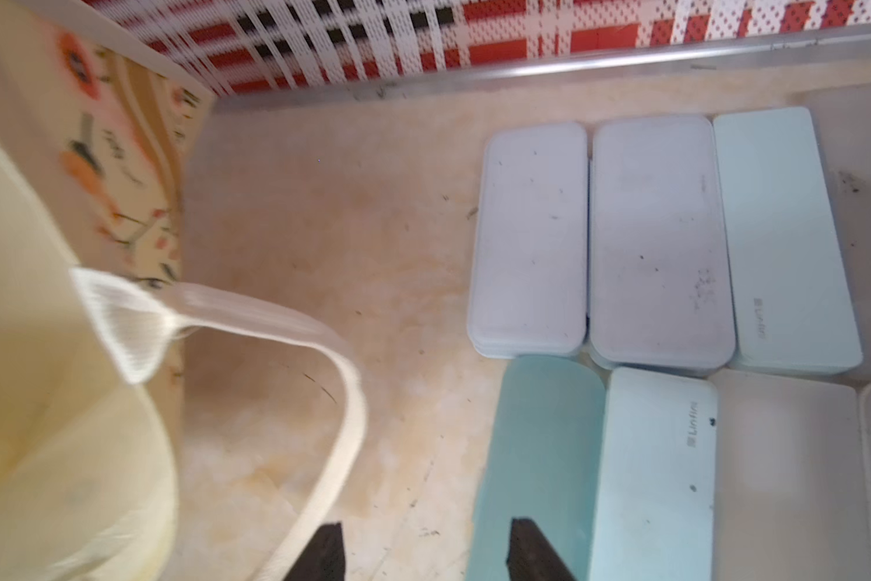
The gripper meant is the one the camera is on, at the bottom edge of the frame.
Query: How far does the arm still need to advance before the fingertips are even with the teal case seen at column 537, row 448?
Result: Approx. 0.156 m
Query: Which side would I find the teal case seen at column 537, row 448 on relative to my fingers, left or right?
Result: Right
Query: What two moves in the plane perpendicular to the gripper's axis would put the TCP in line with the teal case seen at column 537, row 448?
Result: Right 0.082 m / down 0.109 m
